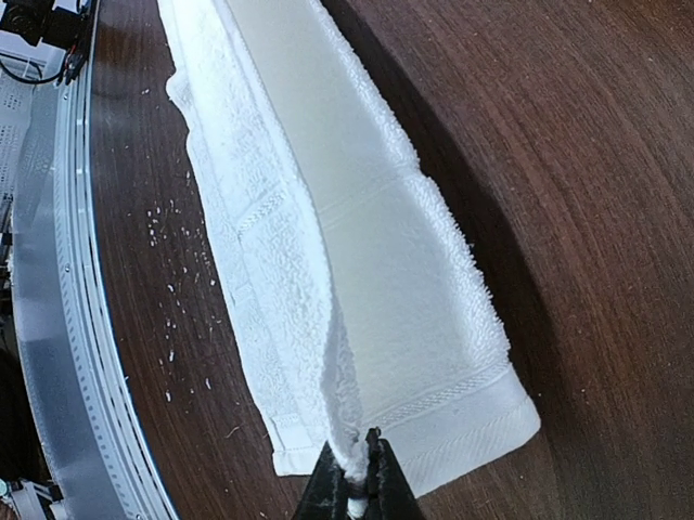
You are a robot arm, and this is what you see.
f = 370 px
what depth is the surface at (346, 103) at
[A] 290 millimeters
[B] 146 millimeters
[B]

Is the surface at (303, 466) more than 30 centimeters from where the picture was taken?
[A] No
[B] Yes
[A]

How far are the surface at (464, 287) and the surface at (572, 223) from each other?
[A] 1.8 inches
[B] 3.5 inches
[A]

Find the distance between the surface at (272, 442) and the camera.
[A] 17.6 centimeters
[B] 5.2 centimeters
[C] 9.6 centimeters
[A]

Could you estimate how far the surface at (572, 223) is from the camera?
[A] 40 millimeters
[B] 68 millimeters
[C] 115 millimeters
[C]

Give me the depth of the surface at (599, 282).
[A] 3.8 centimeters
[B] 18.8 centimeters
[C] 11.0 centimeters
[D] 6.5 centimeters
[C]

